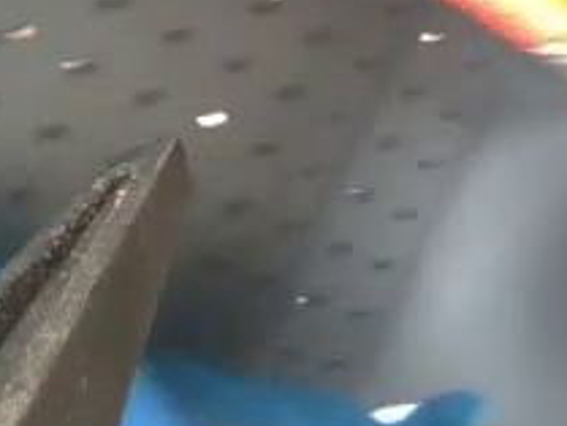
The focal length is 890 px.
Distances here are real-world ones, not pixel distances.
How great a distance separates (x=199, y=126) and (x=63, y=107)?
0.162 feet

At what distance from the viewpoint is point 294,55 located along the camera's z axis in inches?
14.22

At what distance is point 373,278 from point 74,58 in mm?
157

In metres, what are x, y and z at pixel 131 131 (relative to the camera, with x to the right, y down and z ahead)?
(-0.054, -0.030, 0.346)

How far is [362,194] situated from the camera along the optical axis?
391 millimetres

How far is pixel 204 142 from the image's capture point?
1.168 feet

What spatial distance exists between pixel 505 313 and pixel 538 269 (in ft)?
0.07

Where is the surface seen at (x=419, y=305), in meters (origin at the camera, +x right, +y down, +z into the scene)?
(0.062, 0.042, 0.394)

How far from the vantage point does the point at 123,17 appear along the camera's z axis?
13.14 inches

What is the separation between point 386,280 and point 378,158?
2.28 inches

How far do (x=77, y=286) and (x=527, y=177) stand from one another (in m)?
0.29

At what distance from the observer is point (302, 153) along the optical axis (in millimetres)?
374

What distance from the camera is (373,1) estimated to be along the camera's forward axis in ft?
1.20

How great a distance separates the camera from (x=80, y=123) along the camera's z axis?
338 mm

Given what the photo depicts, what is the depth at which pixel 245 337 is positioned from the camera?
1.260 ft

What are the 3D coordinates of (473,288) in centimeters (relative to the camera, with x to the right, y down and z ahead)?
(8.1, 3.2, 36.7)

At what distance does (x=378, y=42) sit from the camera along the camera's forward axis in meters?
0.37
